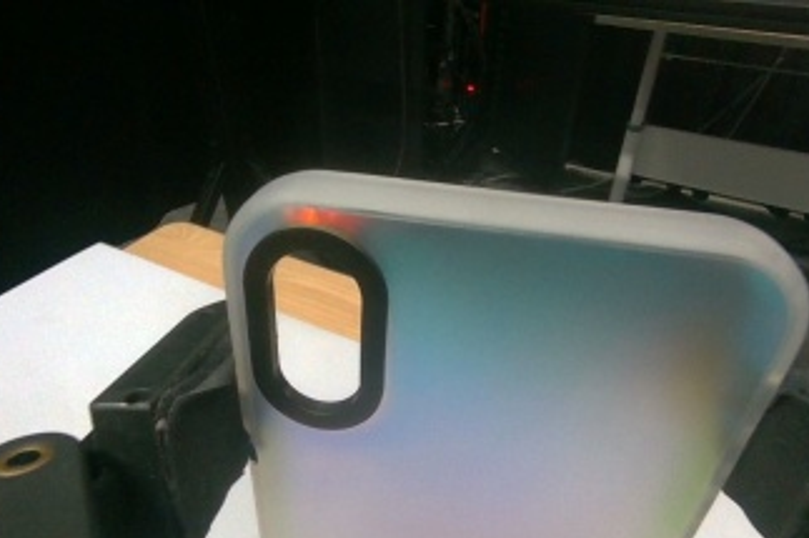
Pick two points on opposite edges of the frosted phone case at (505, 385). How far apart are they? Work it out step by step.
Real size ~ 6.9 cm
Edges: (239, 385), (777, 385)
Apparent size = 777 - 239 = 538 px
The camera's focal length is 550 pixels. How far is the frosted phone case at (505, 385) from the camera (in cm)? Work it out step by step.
Distance = focal length * real size / apparent size = 550 * 6.9 / 538 = 7.1 cm
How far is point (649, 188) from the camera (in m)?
2.034
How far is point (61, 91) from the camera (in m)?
1.101
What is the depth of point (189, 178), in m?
1.478
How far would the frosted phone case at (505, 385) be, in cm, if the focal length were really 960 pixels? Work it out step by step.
Distance = focal length * real size / apparent size = 960 * 6.9 / 538 = 12.3 cm
